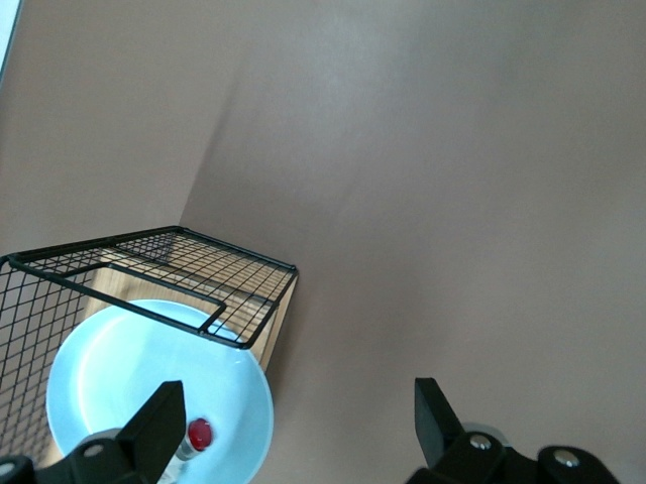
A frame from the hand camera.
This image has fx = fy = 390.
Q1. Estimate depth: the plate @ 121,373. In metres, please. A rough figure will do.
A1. roughly 0.32 m

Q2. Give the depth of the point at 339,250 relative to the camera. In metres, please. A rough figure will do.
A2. roughly 0.47 m

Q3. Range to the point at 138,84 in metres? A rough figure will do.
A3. roughly 0.45 m

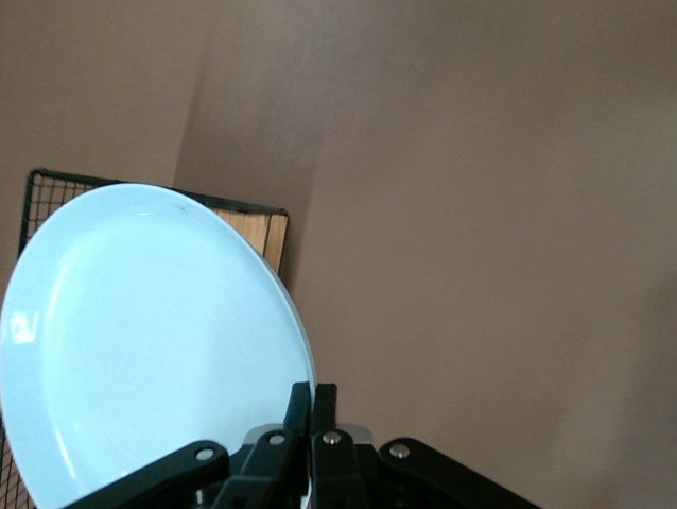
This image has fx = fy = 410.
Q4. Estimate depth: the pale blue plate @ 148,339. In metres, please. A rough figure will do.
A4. roughly 0.19 m

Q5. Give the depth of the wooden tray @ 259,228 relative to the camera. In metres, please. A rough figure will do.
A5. roughly 0.38 m

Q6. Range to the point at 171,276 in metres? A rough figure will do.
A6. roughly 0.18 m

